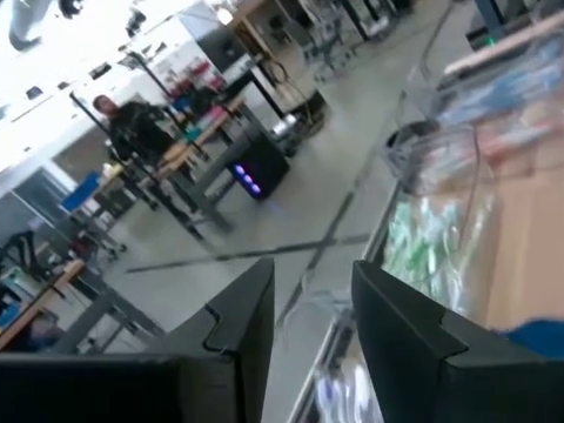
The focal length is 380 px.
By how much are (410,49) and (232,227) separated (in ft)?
9.704

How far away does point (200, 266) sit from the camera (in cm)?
367.0

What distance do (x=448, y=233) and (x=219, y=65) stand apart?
167.48 inches

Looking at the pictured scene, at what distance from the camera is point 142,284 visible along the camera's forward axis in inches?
169.95

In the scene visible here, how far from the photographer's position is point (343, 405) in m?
0.375

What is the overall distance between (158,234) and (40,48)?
270.7cm

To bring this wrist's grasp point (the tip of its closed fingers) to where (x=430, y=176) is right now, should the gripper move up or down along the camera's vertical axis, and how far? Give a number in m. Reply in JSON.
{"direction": "up", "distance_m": 0.076}

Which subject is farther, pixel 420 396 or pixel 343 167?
pixel 343 167

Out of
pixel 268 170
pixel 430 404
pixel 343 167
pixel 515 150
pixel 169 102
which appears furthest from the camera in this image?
pixel 169 102

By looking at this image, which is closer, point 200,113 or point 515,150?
point 515,150

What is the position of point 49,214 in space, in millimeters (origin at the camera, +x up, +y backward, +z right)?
(-36, -4693, -2868)

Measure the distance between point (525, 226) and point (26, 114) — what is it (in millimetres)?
5597

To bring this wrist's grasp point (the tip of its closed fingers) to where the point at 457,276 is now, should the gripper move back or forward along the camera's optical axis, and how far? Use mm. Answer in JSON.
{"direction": "forward", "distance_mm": 304}

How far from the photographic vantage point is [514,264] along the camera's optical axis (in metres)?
0.402

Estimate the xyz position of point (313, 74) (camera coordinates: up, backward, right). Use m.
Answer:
(2.153, -5.985, 0.490)

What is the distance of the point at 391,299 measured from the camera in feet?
0.260

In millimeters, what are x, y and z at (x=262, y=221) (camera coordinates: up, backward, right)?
(-93, -3542, -179)

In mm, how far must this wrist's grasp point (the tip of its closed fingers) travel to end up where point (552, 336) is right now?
321

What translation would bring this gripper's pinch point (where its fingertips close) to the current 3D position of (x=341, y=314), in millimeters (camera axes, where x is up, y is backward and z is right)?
(-112, -378, 65)

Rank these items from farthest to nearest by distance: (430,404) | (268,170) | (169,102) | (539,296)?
(169,102) → (268,170) → (539,296) → (430,404)

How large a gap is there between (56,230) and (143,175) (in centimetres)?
169.9

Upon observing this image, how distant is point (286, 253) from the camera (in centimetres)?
280.7

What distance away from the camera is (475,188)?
0.532 metres

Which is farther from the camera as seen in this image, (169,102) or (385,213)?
(169,102)

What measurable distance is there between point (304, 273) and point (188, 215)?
88.50 inches

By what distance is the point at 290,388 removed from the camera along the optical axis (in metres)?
1.758

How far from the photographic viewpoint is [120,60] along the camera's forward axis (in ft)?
15.079
